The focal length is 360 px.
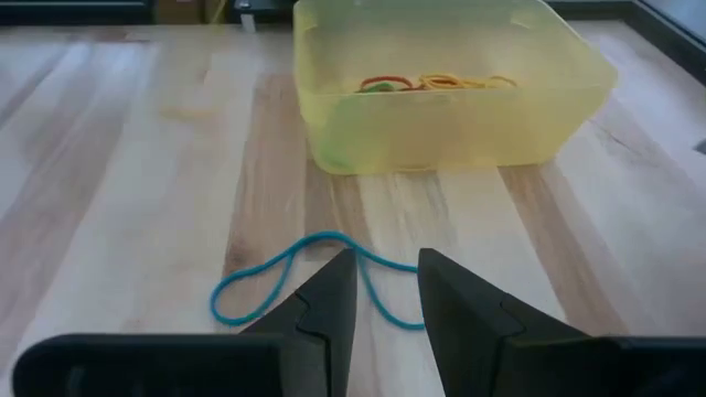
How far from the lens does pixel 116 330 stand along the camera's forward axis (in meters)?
0.169

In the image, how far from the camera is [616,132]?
275 millimetres

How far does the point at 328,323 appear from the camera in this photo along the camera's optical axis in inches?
2.47

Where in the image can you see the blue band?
(323, 235)

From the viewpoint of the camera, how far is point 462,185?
9.26 inches

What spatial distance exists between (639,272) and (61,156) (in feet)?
1.211

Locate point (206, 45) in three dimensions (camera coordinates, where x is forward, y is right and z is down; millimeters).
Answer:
(344, -144, -150)

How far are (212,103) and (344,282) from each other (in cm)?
25.2

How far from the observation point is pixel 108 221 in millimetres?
209

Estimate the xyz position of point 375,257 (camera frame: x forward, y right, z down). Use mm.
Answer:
(197, 11, 31)

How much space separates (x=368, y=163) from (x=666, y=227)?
0.615ft

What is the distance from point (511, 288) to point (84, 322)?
0.215 m

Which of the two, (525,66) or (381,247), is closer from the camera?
(381,247)

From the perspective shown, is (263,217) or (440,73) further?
(440,73)

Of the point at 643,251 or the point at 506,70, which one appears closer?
the point at 643,251

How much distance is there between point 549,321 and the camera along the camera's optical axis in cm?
6.4

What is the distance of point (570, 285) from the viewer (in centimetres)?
19.1

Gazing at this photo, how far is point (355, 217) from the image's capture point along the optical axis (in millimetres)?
216
